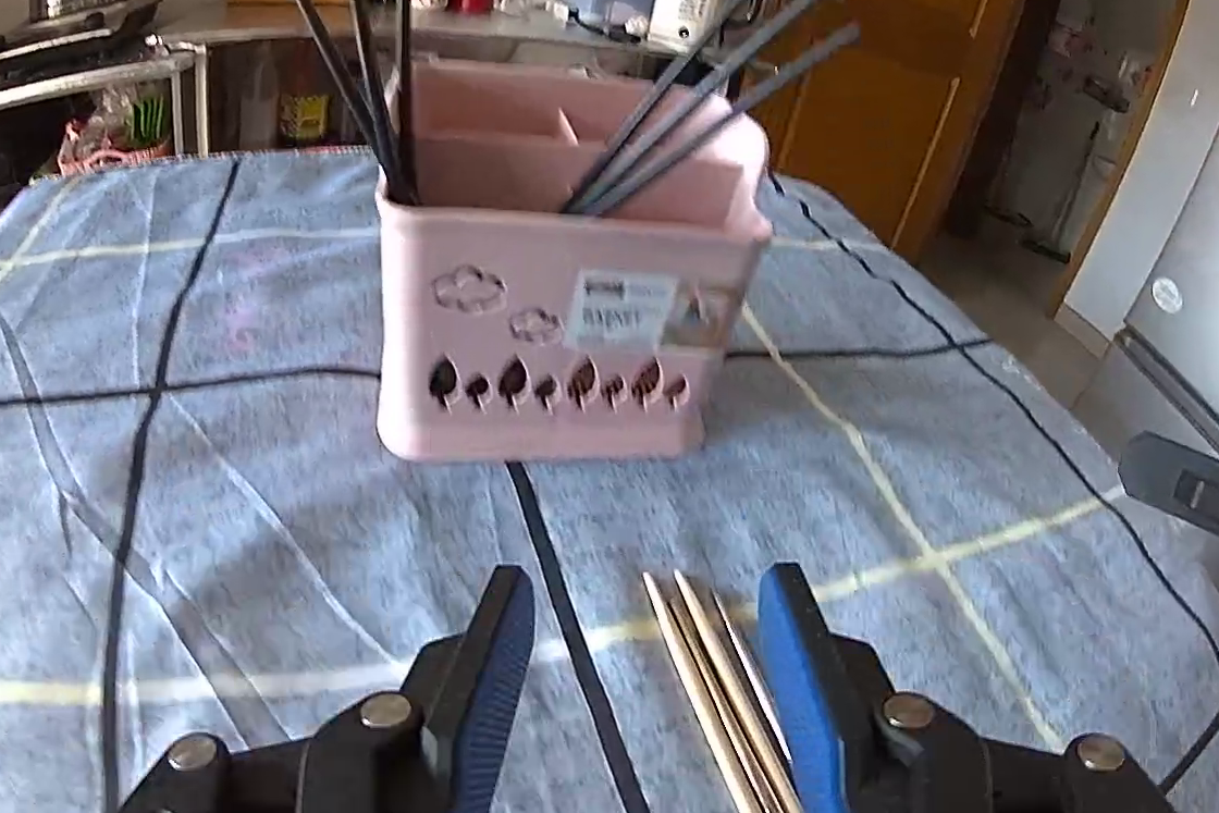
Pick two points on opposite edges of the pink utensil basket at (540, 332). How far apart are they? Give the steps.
Physical span ~ 13.7 cm
Opposite edges: (381, 262), (758, 260)
Span in the image = sqrt((758 - 381)**2 + (262 - 260)**2) = 377 px
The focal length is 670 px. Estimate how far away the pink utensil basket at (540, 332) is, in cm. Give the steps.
Distance from the camera = focal length * physical span / span in the image = 670 * 13.7 / 377 = 24.3 cm
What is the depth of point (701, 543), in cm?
26.3
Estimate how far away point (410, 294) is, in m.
0.223
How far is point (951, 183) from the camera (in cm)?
179.2
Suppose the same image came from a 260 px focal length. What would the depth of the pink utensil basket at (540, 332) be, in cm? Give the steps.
Distance from the camera = focal length * physical span / span in the image = 260 * 13.7 / 377 = 9.4 cm
